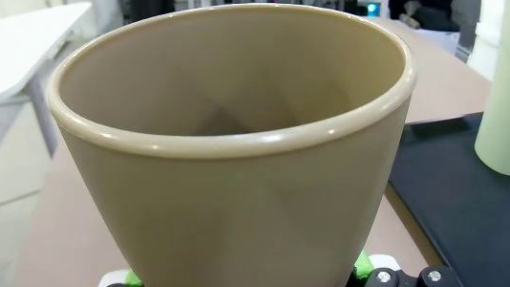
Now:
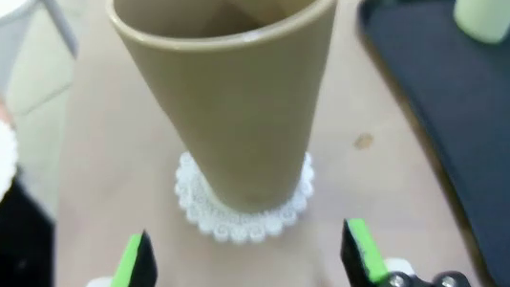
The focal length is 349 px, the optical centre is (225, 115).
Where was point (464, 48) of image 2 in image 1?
[487, 184]
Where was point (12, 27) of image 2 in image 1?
[0, 114]
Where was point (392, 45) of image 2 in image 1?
[412, 186]
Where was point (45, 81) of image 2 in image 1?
[22, 177]
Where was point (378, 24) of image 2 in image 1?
[396, 162]
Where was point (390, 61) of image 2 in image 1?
[412, 206]
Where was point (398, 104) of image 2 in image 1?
[424, 256]
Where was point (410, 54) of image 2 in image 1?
[432, 195]
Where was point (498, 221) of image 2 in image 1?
out of view
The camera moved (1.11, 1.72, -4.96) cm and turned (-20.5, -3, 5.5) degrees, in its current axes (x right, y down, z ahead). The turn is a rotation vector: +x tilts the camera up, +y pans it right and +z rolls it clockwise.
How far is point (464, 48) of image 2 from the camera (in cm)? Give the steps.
In image 1: (487, 184)
Lens distortion: too large to triangulate
Depth by eye ~ 28.6 cm
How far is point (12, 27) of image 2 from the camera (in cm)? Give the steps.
In image 1: (0, 114)
Lens distortion: too large to triangulate
Depth by eye ~ 217.2 cm
